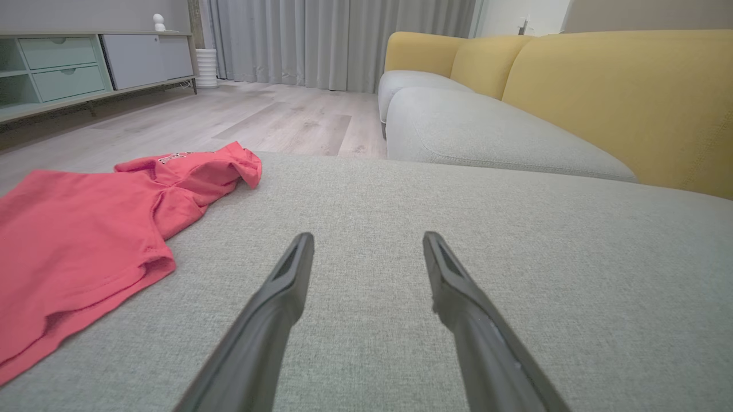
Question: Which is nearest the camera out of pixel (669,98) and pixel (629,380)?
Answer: pixel (629,380)

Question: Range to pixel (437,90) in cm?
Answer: 137.5 centimeters

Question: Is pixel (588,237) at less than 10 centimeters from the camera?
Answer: no

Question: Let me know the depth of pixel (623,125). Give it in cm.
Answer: 76.0 centimeters

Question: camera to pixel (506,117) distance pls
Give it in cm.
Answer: 88.9 centimeters

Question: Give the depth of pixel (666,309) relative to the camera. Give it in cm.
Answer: 20.4 centimeters

